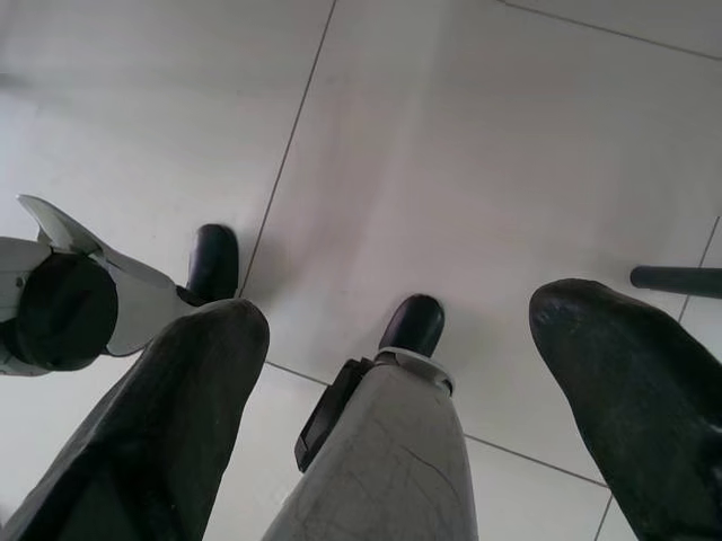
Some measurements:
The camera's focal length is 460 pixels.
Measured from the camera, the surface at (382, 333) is 62.5 centimetres away.
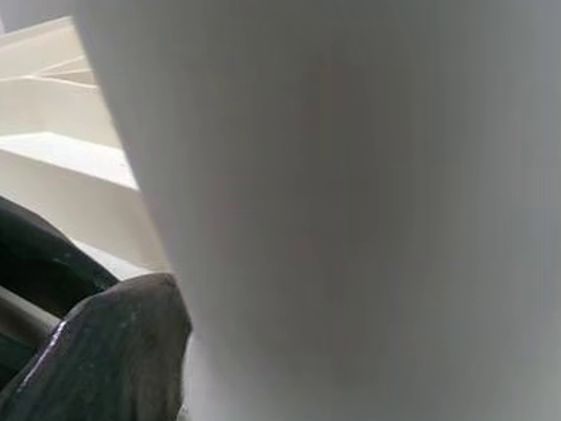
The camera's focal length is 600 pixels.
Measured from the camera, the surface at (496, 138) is 5.8 centimetres away.
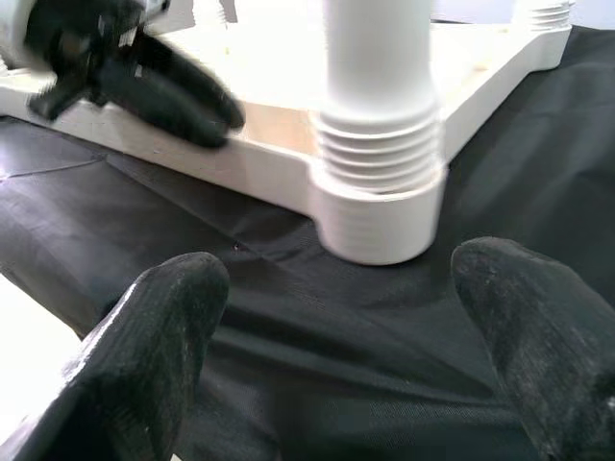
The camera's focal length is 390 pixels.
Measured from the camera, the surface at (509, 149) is 25.8 centimetres away.
